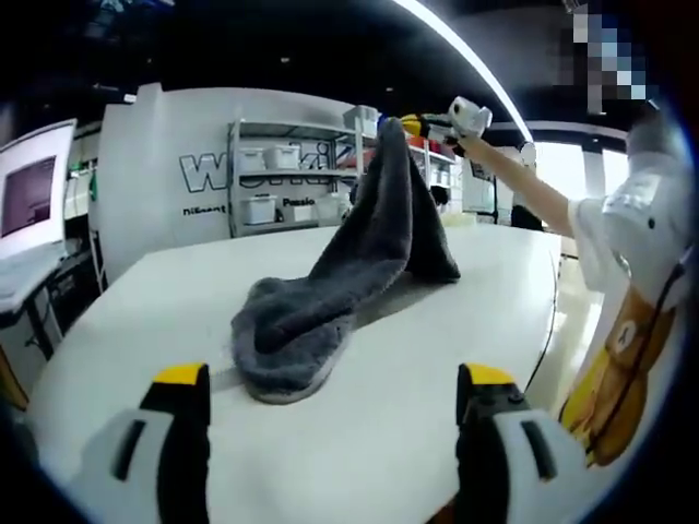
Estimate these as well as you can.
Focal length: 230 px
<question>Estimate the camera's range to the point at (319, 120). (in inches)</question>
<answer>111.2</answer>
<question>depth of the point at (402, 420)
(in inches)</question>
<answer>5.7</answer>
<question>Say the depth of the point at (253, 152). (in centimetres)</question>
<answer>216.3</answer>
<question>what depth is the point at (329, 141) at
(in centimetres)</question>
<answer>304.4</answer>
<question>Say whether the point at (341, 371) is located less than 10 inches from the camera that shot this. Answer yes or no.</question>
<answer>Yes.</answer>
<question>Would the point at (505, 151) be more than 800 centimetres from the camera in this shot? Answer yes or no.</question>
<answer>No.</answer>
